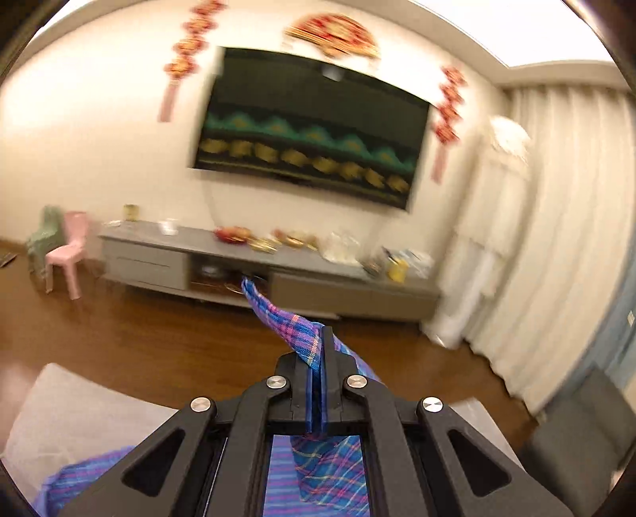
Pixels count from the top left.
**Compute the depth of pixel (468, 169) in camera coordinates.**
147.1 centimeters

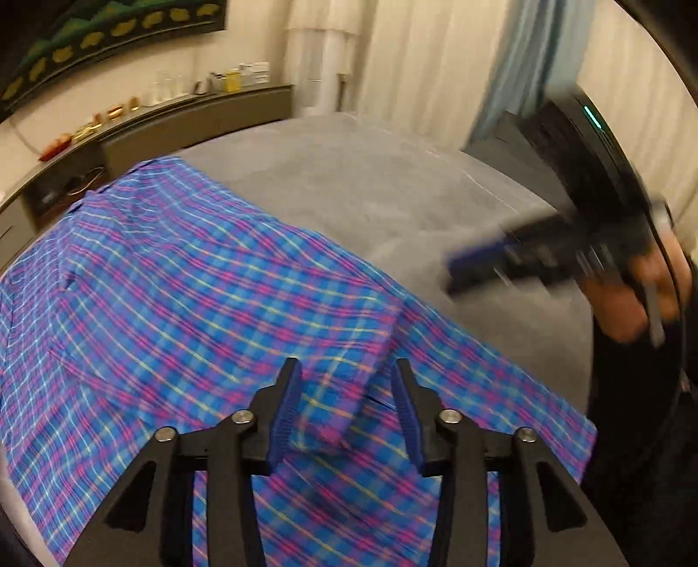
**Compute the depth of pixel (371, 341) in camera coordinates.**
13.6 centimeters

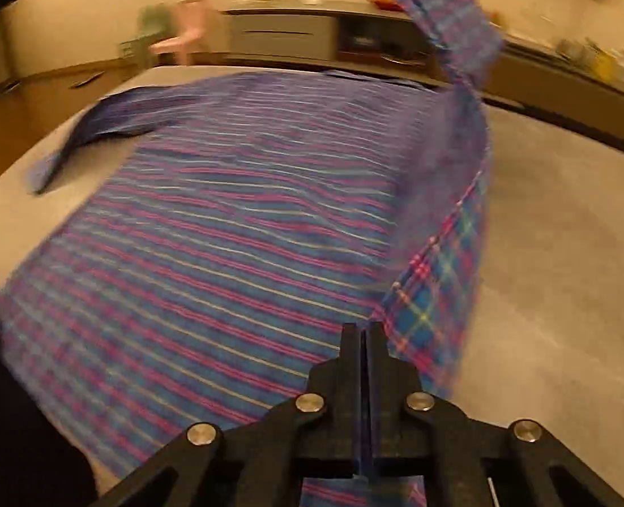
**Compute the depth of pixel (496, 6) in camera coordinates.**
124.0 centimeters

